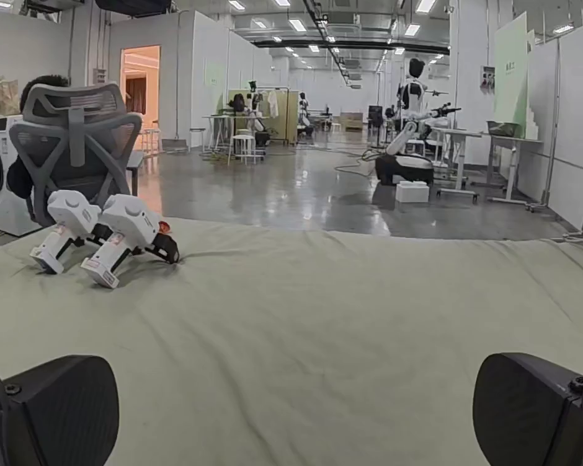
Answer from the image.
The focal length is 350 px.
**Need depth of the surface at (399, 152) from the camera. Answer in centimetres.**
I'd estimate 409.1 cm.

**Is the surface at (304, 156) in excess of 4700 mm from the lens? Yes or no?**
yes

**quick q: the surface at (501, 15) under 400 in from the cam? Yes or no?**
yes

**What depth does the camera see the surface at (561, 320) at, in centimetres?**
I'd say 53.3 cm.

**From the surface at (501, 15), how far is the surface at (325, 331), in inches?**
Estimated: 254.2 in.

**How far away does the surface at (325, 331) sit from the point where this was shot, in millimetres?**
Around 566 mm.

